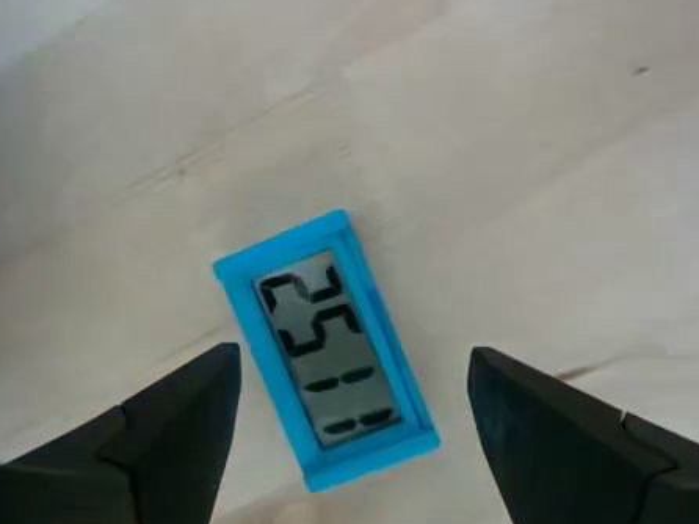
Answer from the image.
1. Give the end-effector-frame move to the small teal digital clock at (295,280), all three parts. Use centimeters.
1.3 left, 1.2 up, 2.1 forward
